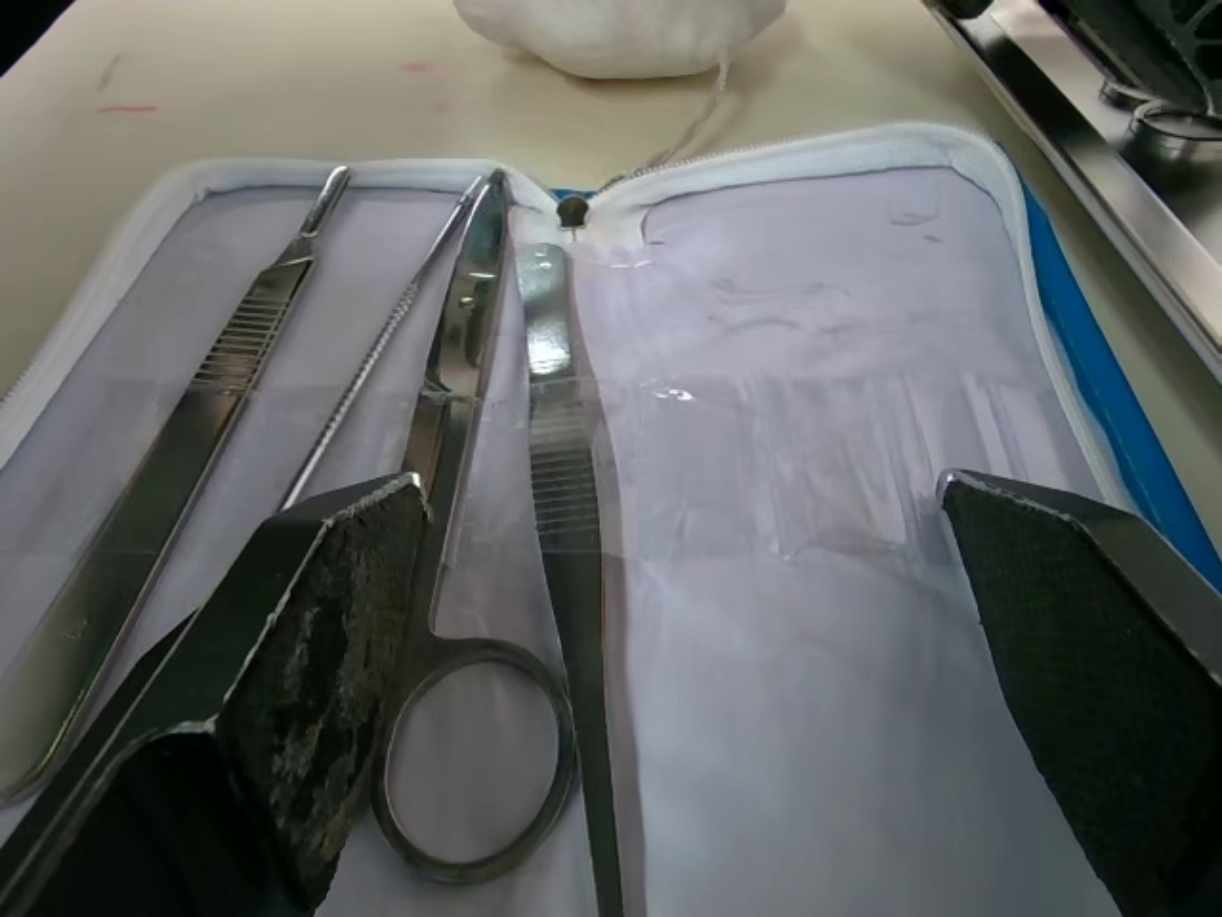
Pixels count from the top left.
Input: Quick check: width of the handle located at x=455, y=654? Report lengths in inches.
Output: Something like 0.9 inches.
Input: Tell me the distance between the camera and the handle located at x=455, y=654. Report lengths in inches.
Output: Its depth is about 3.7 inches.
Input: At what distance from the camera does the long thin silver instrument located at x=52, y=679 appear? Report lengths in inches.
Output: The camera is 3.6 inches from the long thin silver instrument located at x=52, y=679.
